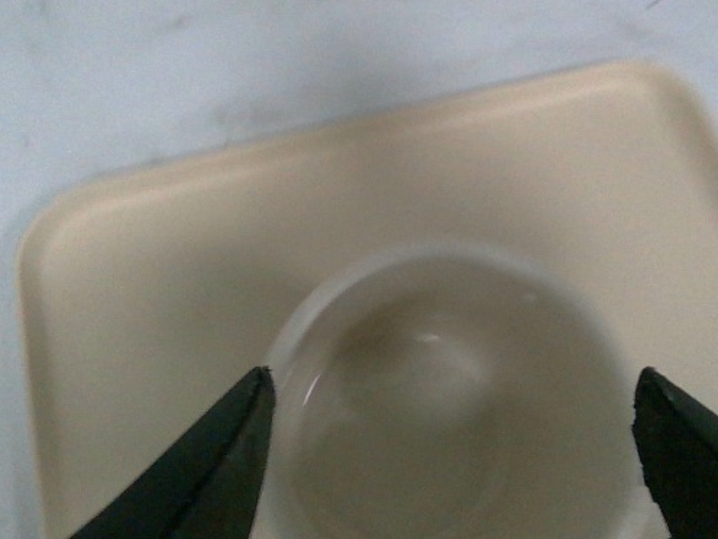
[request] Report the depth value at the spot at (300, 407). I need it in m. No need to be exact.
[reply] approximately 0.22 meters
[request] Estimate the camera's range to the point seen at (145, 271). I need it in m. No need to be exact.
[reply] approximately 0.24 meters
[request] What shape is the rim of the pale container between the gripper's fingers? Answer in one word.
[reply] Round
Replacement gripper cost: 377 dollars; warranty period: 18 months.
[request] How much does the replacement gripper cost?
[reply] 377 dollars
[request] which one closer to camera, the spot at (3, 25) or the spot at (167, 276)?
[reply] the spot at (167, 276)
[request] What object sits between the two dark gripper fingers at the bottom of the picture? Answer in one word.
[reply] Bowl
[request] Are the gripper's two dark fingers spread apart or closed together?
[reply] The two fingers are spread apart.
